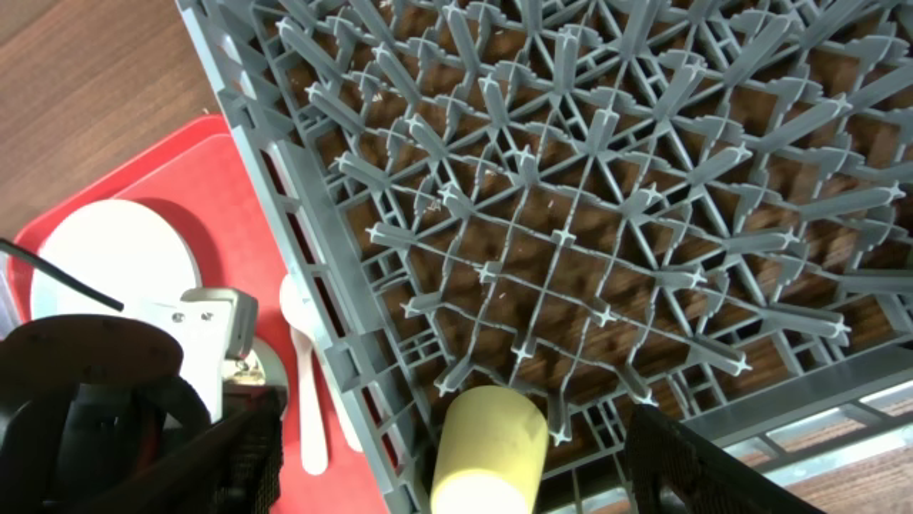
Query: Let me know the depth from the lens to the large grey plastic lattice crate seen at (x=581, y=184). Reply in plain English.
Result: It's about 34.7 cm away.
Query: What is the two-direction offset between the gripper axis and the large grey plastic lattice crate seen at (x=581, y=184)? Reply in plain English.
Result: Move the gripper 9.5 cm right and 2.4 cm down.
